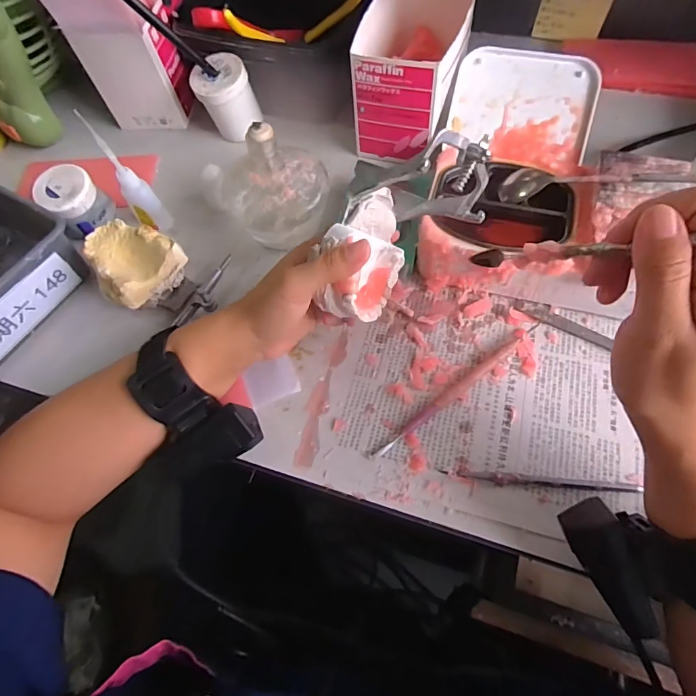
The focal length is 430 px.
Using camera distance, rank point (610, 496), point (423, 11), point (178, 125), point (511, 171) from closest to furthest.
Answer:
point (610, 496), point (511, 171), point (423, 11), point (178, 125)

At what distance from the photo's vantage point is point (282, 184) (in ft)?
1.155

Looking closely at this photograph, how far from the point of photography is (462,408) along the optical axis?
0.327 meters

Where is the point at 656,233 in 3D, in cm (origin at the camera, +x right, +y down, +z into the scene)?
(13.0, -4.8, 17.7)

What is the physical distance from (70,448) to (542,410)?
1.101ft

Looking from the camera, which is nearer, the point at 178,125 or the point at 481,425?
the point at 481,425

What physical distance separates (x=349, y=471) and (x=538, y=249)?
0.644 feet

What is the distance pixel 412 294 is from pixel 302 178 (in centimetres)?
13.7

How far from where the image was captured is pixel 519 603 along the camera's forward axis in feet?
1.204

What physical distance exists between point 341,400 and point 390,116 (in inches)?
10.87

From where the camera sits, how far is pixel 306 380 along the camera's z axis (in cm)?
34.8

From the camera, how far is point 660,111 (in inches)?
17.59

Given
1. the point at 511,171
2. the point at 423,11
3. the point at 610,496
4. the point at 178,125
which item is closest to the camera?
the point at 610,496

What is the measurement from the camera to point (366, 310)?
0.303 metres

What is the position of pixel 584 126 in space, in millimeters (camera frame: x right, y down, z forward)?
(213, -199, 378)

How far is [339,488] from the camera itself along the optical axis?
1.020 ft

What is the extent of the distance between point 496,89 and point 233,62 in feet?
0.873

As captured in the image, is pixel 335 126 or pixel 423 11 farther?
pixel 335 126

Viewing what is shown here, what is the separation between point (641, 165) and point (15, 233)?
1.849 feet

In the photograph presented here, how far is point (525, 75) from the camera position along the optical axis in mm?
388

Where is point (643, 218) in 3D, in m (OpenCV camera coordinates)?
(0.128, -0.056, 0.182)

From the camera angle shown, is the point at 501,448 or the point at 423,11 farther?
the point at 423,11

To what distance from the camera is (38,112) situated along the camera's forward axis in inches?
18.86
